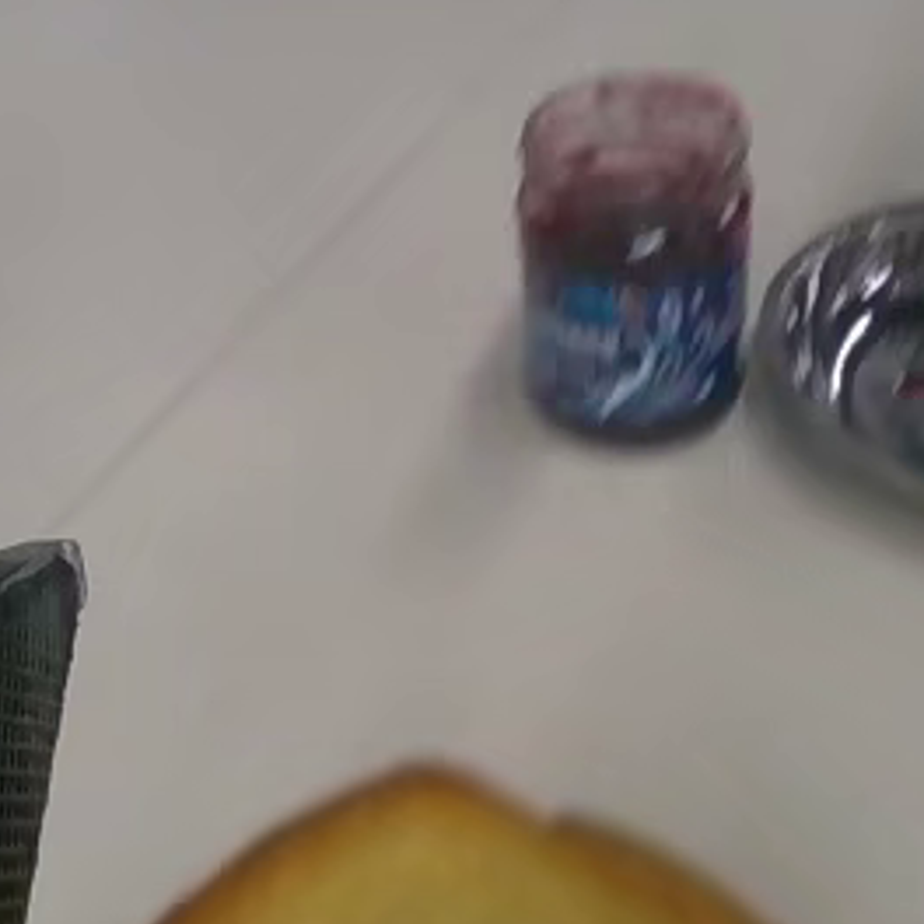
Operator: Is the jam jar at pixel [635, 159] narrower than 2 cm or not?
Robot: No
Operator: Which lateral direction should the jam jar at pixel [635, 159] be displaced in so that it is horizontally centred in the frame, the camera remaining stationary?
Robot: left
